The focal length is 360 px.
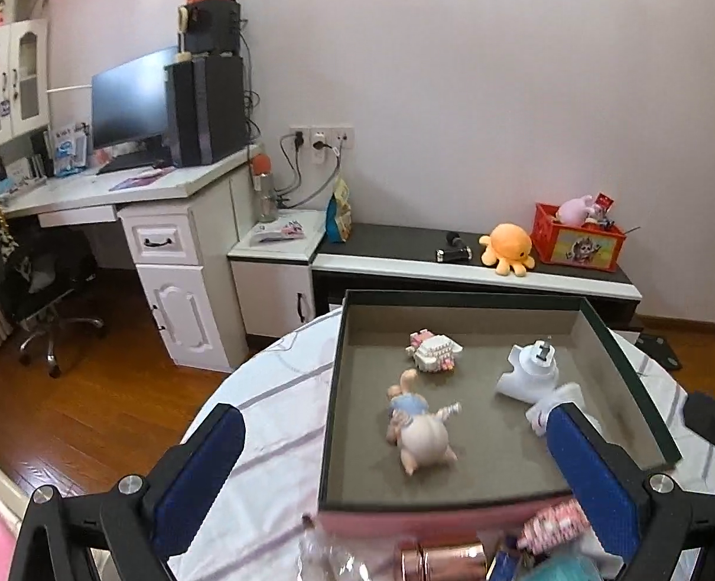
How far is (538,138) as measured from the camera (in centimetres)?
116.5

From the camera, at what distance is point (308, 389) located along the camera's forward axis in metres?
0.34

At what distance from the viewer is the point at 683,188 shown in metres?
1.08

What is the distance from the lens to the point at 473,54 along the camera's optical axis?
1.05 meters

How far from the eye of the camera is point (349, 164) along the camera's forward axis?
53.23 inches

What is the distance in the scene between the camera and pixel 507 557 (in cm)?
18.5

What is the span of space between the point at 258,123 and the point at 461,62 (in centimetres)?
80.4

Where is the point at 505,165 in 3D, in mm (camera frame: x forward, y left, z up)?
(1247, -553, 481)

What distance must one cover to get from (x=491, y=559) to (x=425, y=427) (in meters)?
0.12

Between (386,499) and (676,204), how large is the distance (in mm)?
1751

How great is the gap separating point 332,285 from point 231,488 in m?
0.99

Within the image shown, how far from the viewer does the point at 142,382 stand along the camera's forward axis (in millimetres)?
1251

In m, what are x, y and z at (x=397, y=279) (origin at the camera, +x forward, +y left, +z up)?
(1.147, -0.127, 0.036)

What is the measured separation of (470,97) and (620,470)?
53.21 inches

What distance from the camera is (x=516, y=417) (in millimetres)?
299

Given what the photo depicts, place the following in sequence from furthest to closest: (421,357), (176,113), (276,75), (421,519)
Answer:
(276,75)
(176,113)
(421,357)
(421,519)

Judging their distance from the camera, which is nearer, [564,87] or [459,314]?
[459,314]

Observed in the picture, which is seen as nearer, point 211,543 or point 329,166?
point 211,543

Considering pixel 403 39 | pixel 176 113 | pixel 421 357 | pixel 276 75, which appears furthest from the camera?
pixel 276 75

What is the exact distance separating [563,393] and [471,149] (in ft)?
3.91

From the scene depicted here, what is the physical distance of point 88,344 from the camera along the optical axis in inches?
55.75

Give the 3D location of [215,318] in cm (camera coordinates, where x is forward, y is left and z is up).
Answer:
(117.0, 48.2, -9.1)
